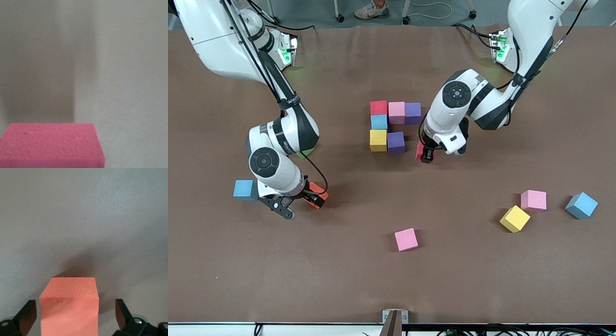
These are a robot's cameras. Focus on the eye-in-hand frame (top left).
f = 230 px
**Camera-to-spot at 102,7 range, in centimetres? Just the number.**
20

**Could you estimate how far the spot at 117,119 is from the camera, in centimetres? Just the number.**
22

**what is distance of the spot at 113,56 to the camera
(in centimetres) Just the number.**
21

